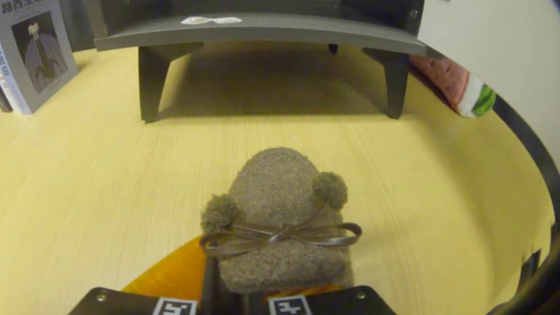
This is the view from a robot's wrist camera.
Of the pale wood-grain counter at (45,197) and pixel (161,11), the camera is farther from pixel (161,11).
Pixel (365,294) lies at roughly 0.07 m from the camera.
Of pixel (281,141) and pixel (210,76), the camera is closer to pixel (281,141).
